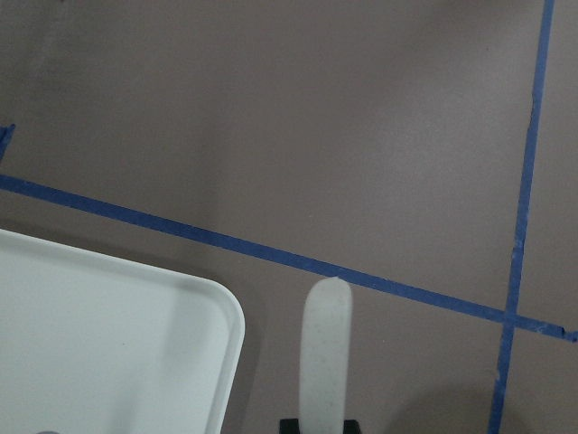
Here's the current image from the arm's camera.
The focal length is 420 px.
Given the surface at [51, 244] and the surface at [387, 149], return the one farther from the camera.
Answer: surface at [387, 149]
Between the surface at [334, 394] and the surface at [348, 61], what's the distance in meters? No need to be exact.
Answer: 0.28
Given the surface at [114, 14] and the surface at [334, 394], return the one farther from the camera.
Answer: surface at [114, 14]
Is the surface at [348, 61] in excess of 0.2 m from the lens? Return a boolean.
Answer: true
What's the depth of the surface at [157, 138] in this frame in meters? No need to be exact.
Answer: 0.31
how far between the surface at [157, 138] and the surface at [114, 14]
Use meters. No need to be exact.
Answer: 0.11
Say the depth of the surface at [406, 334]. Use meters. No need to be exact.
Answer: 0.32
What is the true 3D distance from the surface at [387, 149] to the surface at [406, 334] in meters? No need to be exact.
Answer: 0.14
